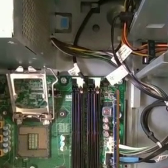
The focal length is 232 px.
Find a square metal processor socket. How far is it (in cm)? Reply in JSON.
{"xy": [34, 141], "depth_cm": 30.3}
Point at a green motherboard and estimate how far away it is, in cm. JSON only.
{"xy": [59, 165], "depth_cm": 30.6}
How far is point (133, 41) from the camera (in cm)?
29.1
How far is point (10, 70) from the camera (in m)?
0.304
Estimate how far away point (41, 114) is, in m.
0.296
